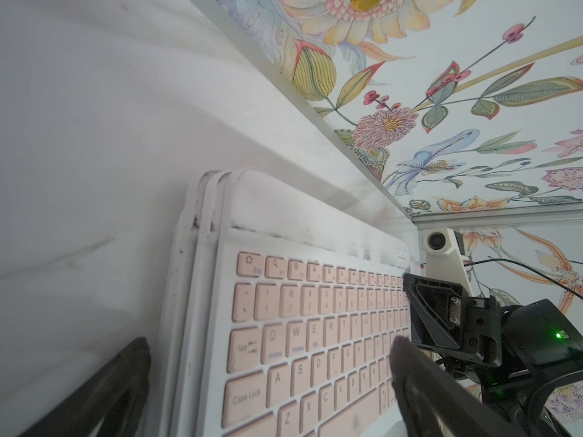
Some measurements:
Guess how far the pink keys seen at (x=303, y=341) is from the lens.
0.124 m

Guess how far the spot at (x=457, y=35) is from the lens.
0.216 m

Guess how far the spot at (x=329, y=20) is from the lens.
0.192 m

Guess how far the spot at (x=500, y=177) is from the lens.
0.492 m

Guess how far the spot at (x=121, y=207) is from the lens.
0.091 m

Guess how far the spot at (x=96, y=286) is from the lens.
0.082 m

